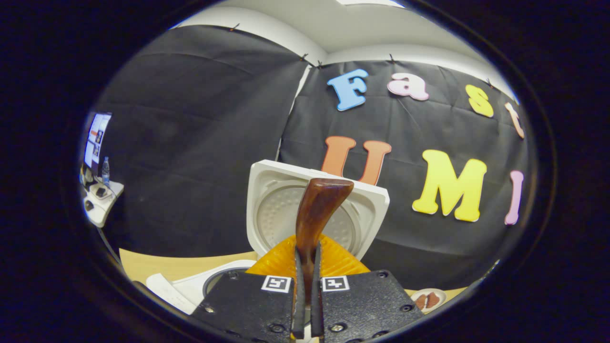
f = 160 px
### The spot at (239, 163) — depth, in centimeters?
75.8cm

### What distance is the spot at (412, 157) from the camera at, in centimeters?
54.2cm

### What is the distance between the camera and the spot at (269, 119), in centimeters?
82.0cm

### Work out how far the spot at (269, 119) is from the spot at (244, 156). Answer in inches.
11.4in

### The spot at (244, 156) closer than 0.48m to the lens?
nope

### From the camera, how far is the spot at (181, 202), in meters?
0.582m

